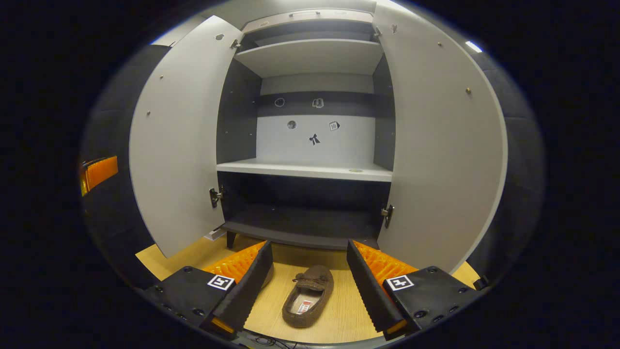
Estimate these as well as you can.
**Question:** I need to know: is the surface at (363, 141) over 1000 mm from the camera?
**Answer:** no

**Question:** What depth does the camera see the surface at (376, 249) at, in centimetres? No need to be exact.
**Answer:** 31 cm

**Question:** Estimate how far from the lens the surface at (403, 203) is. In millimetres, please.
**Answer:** 251 mm

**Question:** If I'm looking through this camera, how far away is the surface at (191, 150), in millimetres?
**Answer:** 282 mm

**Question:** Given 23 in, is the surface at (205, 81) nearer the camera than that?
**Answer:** yes

